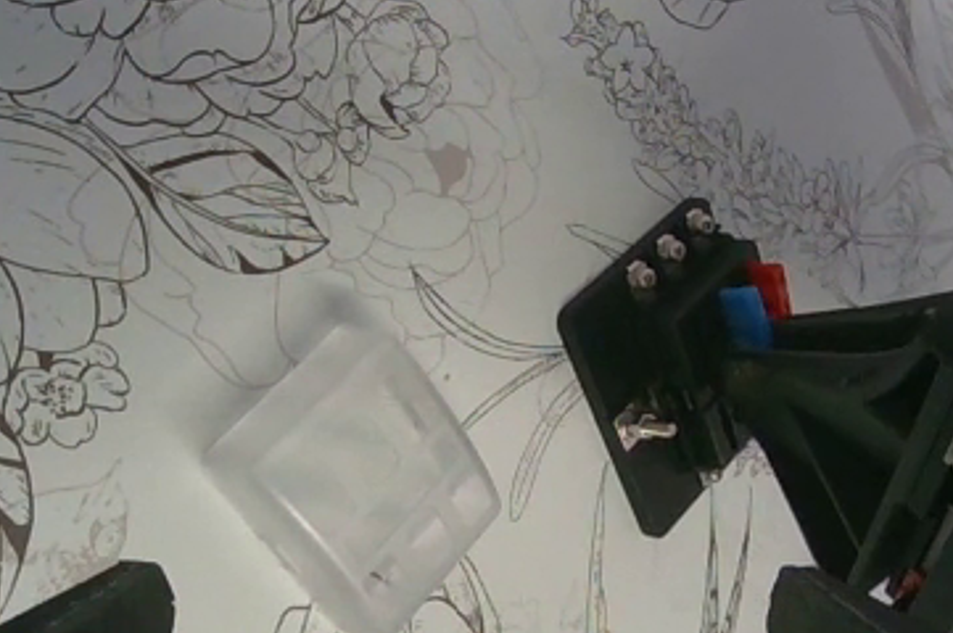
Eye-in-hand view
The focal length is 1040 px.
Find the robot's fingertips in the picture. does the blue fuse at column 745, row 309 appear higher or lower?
Higher.

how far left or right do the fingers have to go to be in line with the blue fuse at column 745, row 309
Right 8.4 centimetres.

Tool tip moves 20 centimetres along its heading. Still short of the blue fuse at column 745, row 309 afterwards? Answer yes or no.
No.

